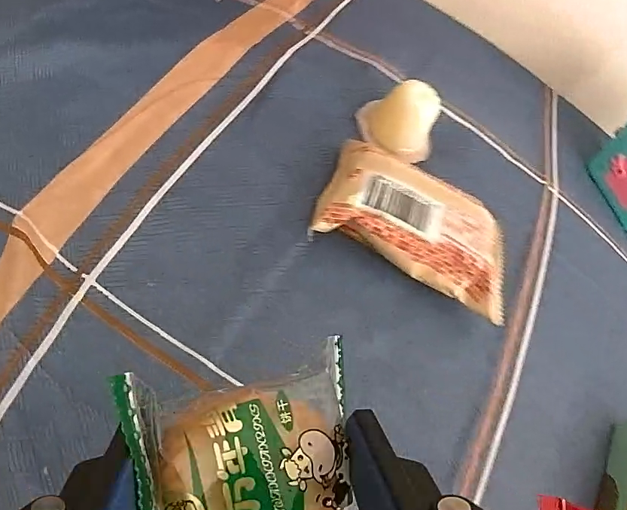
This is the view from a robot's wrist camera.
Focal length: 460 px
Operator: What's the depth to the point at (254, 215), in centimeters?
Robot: approximately 21.2 centimeters
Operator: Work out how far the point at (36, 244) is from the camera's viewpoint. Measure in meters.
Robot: approximately 0.168 meters
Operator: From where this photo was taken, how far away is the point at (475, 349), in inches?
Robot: approximately 8.8 inches
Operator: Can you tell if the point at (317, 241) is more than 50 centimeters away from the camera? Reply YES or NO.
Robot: NO
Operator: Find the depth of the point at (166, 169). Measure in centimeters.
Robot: approximately 20.7 centimeters
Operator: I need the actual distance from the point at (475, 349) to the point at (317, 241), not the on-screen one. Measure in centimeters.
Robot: approximately 9.7 centimeters
